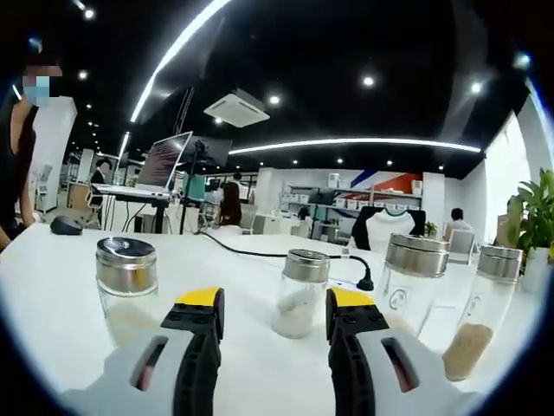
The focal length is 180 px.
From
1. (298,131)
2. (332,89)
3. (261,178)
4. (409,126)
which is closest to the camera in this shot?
(332,89)

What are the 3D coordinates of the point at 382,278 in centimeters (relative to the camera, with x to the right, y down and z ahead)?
(8.4, 5.5, 11.8)

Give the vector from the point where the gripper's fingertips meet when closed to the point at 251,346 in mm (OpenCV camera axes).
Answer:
(-33, 70, 2)

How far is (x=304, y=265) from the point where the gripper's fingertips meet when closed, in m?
0.031

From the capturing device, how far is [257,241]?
27.19 inches

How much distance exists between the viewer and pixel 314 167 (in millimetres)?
5658

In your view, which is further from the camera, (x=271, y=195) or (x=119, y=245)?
(x=271, y=195)

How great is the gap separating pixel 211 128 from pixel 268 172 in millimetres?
2252

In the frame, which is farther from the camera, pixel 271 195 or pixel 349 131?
pixel 271 195

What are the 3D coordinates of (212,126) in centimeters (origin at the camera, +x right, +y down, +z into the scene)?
(-157.5, -204.8, 406.8)

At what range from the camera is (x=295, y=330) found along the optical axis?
15.0 cm

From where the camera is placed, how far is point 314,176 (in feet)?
18.128

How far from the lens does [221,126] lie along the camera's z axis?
411.4cm

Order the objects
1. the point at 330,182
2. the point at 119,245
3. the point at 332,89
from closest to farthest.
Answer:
the point at 119,245 < the point at 332,89 < the point at 330,182

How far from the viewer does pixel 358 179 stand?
491.1 cm

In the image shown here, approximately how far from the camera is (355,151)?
14.647 ft

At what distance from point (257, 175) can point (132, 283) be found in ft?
18.813

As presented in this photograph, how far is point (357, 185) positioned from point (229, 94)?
414.0cm

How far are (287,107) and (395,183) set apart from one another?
3.458m

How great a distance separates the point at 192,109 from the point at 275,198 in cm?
359.0

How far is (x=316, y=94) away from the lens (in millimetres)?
2584

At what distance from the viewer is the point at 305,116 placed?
3356mm

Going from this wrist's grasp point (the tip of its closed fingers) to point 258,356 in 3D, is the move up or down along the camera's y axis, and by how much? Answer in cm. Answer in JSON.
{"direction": "down", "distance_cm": 7.1}

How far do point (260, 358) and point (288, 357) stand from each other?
0.96 inches

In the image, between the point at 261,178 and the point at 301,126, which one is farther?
the point at 261,178

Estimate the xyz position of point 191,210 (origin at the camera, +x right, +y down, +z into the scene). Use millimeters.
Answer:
(-955, 26, 1936)

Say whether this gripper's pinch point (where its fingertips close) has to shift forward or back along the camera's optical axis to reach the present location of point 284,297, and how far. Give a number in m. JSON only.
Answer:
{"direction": "forward", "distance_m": 0.032}
